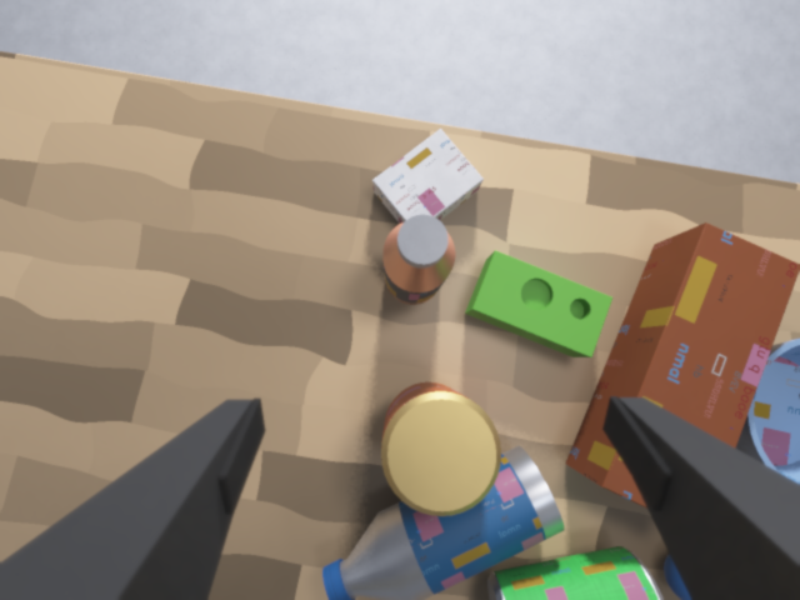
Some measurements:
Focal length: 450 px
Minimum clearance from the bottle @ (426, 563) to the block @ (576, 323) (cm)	8.4
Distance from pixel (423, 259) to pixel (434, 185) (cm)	13.5
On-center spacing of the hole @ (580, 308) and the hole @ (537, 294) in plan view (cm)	3.6
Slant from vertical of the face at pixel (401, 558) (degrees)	74
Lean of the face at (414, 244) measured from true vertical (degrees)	90
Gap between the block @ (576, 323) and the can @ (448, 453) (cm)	6.4
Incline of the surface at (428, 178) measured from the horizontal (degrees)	0
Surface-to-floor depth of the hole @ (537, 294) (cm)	0.8
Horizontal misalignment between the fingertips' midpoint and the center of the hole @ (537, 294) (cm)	12.1
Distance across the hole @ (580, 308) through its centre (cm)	1.7
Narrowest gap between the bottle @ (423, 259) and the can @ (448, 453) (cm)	6.6
